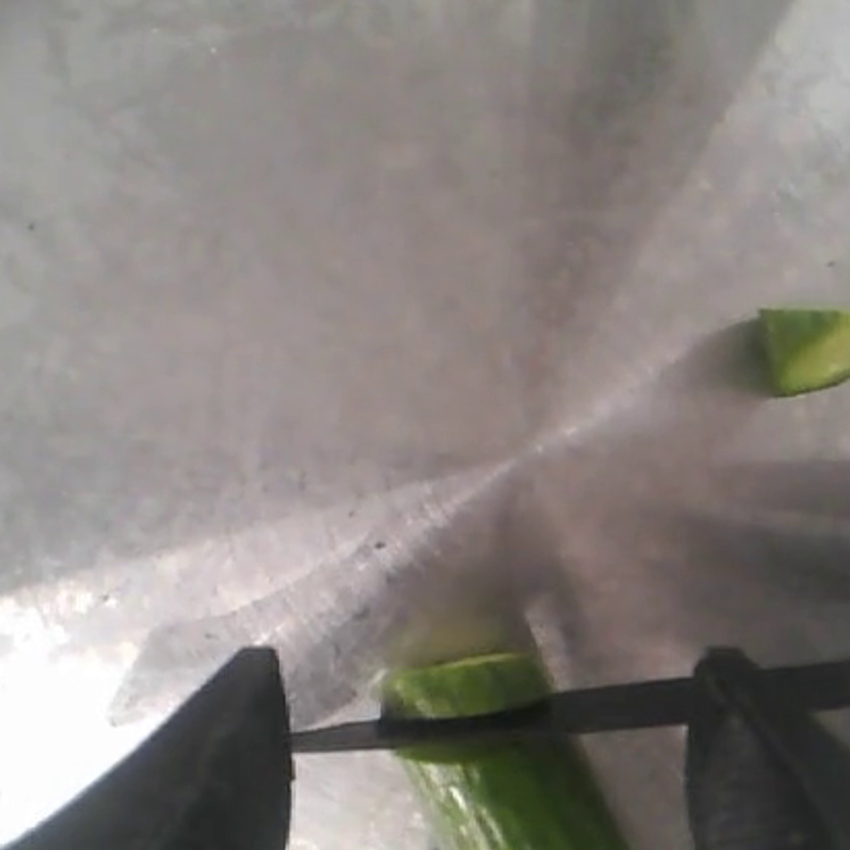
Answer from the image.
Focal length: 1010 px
**which way to nudge the arm for the plate at column 234, row 313, left or right**
The answer is left.

**how far sideways is the vegetable at column 515, row 828 from the tool tip**
0.4 centimetres to the right, more or less.

**Report the distance the vegetable at column 515, row 828 lies ahead of the fingertips along the gripper's heading.**
Around 1.5 centimetres to go.

**Up-down offset from the TCP line to the vegetable at column 515, row 828, per the wrist camera?**
About 2.9 centimetres down.

**Which way in the onboard image, up or down, gets the tool pointing at the plate at column 234, row 313?**
Shift up, then it points at the plate at column 234, row 313.

